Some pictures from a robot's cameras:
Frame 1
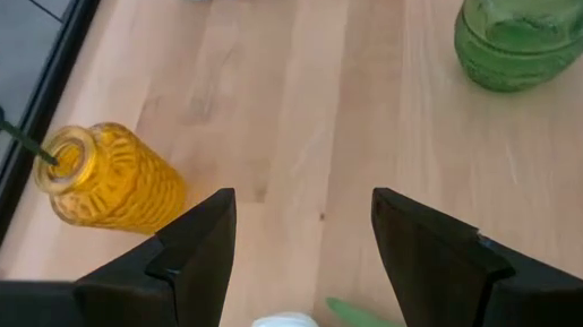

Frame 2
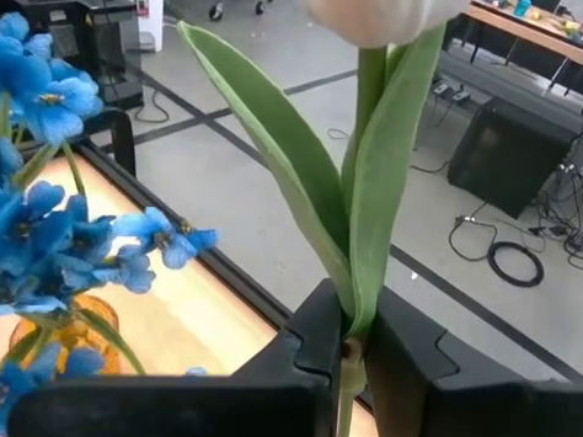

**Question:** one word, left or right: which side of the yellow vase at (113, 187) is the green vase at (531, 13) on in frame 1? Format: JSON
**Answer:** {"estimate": "right"}

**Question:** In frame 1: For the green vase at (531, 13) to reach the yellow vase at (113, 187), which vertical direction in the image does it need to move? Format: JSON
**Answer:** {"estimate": "down"}

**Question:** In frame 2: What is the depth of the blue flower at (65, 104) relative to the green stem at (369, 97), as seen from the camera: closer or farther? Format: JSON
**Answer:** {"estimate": "farther"}

